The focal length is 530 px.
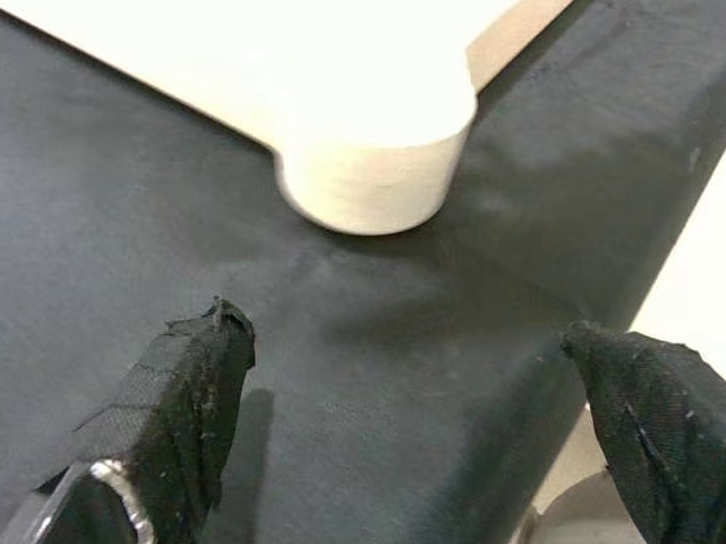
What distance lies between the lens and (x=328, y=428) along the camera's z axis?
13.5 cm

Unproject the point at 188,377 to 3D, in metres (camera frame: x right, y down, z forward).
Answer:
(-0.025, 0.015, 0.076)

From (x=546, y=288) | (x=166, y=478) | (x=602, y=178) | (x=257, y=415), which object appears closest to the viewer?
(x=166, y=478)

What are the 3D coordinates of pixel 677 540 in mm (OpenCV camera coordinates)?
(44, 38, 72)

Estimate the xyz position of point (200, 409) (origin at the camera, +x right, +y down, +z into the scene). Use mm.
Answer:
(-24, 20, 78)

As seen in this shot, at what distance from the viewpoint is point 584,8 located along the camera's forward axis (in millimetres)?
309

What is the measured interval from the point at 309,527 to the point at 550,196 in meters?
0.149

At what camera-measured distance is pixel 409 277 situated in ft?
0.556

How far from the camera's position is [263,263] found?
0.550 ft

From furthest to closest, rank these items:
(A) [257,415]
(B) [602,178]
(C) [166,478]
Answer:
1. (B) [602,178]
2. (A) [257,415]
3. (C) [166,478]

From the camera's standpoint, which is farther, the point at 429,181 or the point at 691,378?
the point at 429,181

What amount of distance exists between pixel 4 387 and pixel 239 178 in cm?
9.5

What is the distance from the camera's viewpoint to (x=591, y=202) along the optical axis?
20.4cm

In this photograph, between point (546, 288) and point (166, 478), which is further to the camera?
point (546, 288)

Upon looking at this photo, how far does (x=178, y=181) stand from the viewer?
186 mm

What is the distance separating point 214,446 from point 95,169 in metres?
0.142

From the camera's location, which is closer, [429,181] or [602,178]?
[429,181]

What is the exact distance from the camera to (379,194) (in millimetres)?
159

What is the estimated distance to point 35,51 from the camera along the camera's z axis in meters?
0.226

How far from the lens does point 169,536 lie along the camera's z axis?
69 mm

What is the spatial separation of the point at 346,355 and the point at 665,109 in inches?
8.39

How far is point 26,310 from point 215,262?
0.175ft

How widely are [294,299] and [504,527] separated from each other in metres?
0.084
